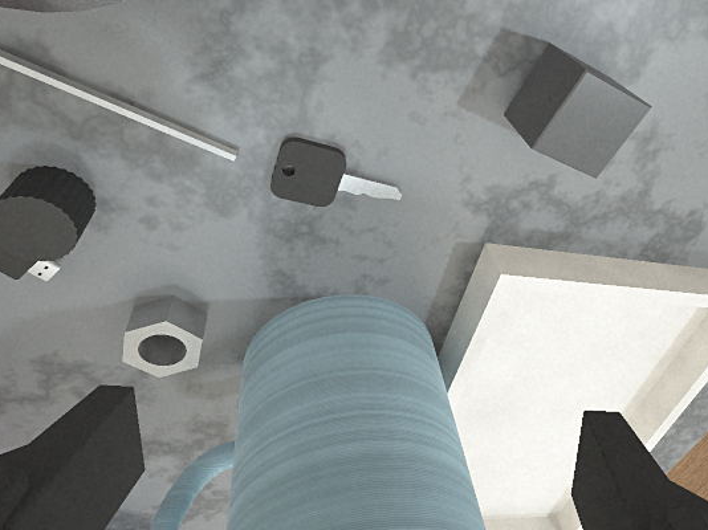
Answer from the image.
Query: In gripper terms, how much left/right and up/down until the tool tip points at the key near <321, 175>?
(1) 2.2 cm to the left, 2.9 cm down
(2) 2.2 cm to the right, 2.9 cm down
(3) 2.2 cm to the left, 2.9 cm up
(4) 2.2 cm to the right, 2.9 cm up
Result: 3
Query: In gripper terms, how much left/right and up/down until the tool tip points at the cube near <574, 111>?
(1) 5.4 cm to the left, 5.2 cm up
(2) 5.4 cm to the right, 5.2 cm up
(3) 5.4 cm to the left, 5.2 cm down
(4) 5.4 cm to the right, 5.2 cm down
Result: 2
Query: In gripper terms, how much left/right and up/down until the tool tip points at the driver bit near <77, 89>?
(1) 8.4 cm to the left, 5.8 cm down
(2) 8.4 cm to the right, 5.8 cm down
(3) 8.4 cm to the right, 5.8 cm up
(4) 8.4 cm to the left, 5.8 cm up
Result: 4
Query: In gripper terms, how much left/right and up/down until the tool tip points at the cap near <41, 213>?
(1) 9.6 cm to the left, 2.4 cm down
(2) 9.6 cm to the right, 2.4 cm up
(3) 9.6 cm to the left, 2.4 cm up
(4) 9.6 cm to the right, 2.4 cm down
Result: 3
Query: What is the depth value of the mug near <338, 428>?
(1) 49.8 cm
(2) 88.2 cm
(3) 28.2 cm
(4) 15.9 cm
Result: 4
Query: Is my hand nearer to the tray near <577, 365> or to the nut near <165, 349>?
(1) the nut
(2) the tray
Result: 1
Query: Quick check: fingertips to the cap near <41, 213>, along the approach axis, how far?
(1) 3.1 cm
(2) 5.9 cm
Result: 2
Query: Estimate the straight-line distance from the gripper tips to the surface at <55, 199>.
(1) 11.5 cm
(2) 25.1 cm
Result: 1
